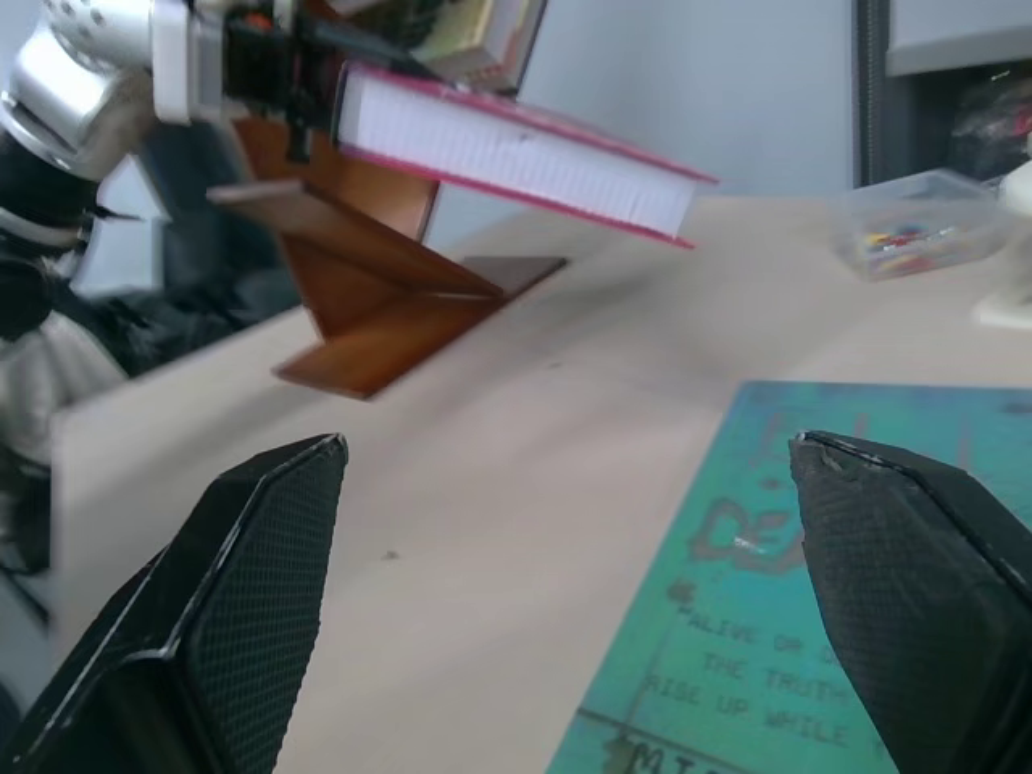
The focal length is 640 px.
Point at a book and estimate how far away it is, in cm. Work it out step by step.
Position in the image: (489, 144)
Edge pixels: (337, 103), (694, 198)
Size in pixels = sqrt((694 - 337)**2 + (198 - 103)**2) = 369 px
Real size ~ 17.7 cm
Distance from the camera = focal length * real size / size in pixels = 640 * 17.7 / 369 = 30.7 cm
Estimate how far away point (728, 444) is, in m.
0.312
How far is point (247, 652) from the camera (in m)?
0.065
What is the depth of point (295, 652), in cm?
7.8
